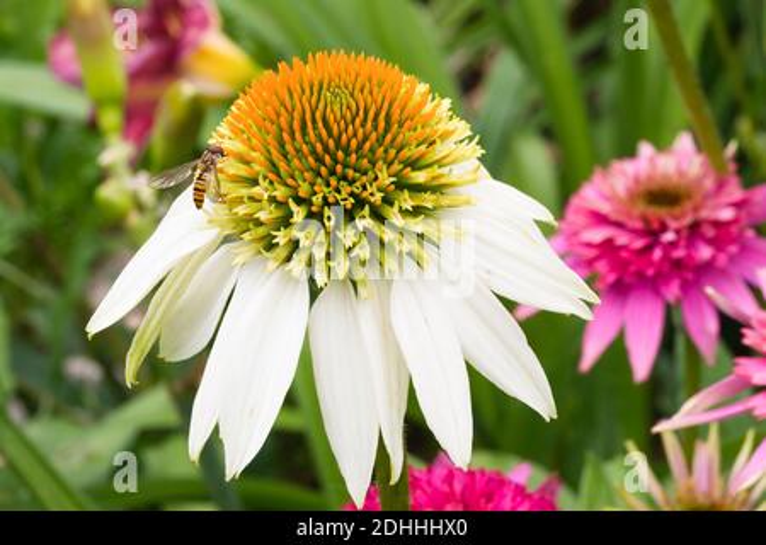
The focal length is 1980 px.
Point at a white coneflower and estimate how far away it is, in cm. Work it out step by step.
Pixel: (349, 258)
Edges: (104, 298), (550, 251)
Size in the image = sqrt((550 - 104)**2 + (298 - 251)**2) = 448 px
Real size ~ 5.8 cm
Depth = focal length * real size / size in the image = 1980 * 5.8 / 448 = 25.6 cm
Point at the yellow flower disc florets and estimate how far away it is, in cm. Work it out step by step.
Pixel: (339, 162)
Edges: (220, 183), (472, 138)
Size in the image = sqrt((472 - 220)**2 + (183 - 138)**2) = 256 px
Real size ~ 3.4 cm
Depth = focal length * real size / size in the image = 1980 * 3.4 / 256 = 26.3 cm
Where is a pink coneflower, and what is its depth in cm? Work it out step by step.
Pixel: (472, 489)
Edges: (348, 506), (557, 491)
Size in the image = sqrt((557 - 348)**2 + (506 - 491)**2) = 210 px
Real size ~ 3.1 cm
Depth = focal length * real size / size in the image = 1980 * 3.1 / 210 = 29.2 cm
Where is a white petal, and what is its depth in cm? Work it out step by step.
Pixel: (344, 385)
Edges: (331, 281), (361, 503)
Size in the image = sqrt((361 - 331)**2 + (503 - 281)**2) = 224 px
Real size ~ 2.8 cm
Depth = focal length * real size / size in the image = 1980 * 2.8 / 224 = 24.8 cm
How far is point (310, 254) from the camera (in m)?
0.26
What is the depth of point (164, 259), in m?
0.25
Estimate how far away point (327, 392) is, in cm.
24.6
